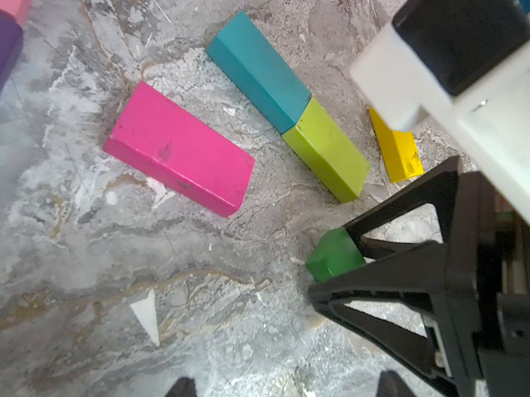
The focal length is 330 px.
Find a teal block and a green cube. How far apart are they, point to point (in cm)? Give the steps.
Teal block: pixel (242, 51), depth ~ 17.3 cm
Green cube: pixel (334, 258), depth ~ 17.6 cm
Gap across the image ~ 11.3 cm
Depth gap = 17.6 - 17.3 = 0.3 cm
Total distance = sqrt(gap across the image**2 + depth gap**2) = sqrt(11.3**2 + 0.3**2) = 11.3 cm
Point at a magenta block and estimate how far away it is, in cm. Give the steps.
Location: (159, 139)
Edges: (121, 115), (247, 186)
Span in pixels = sqrt((247 - 121)**2 + (186 - 115)**2) = 145 px
Real span ~ 5.8 cm
Depth = focal length * real span / span in pixels = 330 * 5.8 / 145 = 13.2 cm
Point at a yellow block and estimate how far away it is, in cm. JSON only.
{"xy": [396, 144], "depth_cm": 25.1}
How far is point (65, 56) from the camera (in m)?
0.133
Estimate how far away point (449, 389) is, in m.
0.142
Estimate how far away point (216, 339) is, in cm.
14.5
